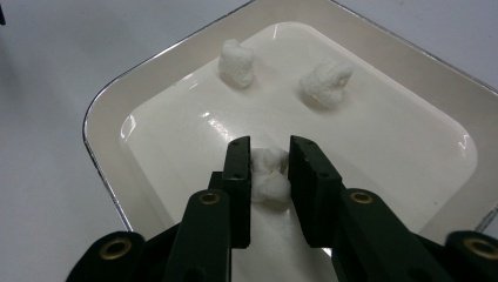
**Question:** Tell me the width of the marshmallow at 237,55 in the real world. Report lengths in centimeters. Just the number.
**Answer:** 2.0

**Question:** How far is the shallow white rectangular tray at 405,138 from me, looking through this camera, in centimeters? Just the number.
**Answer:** 11.7

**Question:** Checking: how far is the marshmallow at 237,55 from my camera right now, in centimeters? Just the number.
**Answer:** 12.6

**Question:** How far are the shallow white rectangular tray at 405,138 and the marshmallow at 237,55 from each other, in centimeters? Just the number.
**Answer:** 8.8

